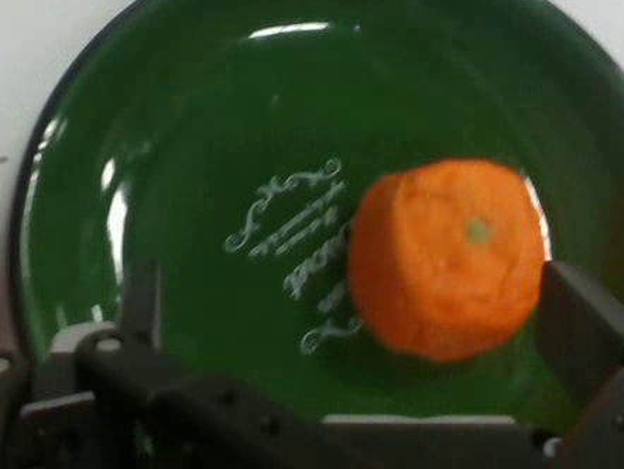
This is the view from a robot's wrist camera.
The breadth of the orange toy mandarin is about 0.061 meters.
